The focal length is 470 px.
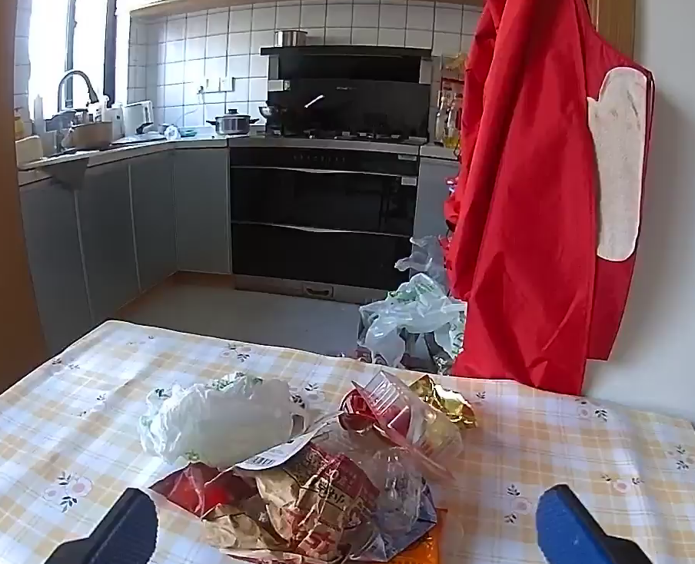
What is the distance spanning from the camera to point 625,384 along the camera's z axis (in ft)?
2.302

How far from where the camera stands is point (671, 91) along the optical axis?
544mm

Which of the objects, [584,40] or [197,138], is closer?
[584,40]

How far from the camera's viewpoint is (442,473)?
1.784ft

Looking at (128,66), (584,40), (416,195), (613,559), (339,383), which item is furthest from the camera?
(128,66)

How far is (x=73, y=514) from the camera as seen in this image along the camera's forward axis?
441mm

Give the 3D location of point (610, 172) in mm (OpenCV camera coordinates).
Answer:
(363, -167, 582)

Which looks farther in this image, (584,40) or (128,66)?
(128,66)

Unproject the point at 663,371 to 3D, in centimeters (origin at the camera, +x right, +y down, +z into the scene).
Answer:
(54.7, 13.2, 67.7)

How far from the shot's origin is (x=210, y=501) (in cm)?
43.1

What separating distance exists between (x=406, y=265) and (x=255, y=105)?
5.126 feet

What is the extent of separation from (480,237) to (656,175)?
299 mm

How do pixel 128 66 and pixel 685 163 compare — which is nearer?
pixel 685 163

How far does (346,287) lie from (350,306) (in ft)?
0.313

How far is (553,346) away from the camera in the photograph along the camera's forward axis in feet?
2.292

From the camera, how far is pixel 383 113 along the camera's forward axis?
241.4cm

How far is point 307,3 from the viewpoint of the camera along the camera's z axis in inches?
93.85

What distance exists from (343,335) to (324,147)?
84.5 cm

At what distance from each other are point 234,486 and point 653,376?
2.281 feet

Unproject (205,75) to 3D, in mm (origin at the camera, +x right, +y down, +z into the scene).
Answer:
(-856, -1301, 2643)

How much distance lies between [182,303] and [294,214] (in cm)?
67.9

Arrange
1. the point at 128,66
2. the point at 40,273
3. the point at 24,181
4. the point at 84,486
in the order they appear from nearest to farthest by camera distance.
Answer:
1. the point at 84,486
2. the point at 24,181
3. the point at 40,273
4. the point at 128,66

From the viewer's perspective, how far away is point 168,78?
269.5 centimetres
